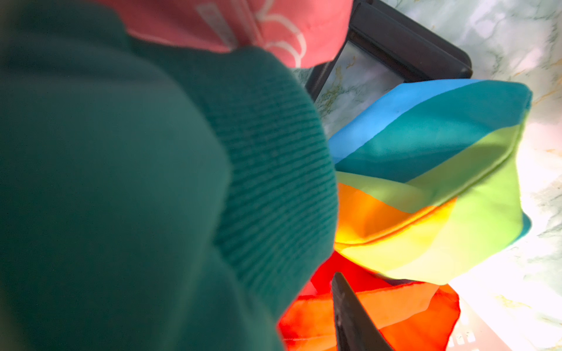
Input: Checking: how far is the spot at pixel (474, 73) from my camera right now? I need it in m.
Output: 0.165 m.
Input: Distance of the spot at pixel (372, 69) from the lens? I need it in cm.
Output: 20.5 cm.
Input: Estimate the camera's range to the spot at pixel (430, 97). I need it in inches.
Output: 4.4 in.
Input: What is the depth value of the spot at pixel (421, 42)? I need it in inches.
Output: 6.0 in.
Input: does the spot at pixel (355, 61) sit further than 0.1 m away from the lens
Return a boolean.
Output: True
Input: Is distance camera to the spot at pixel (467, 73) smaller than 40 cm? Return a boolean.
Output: True
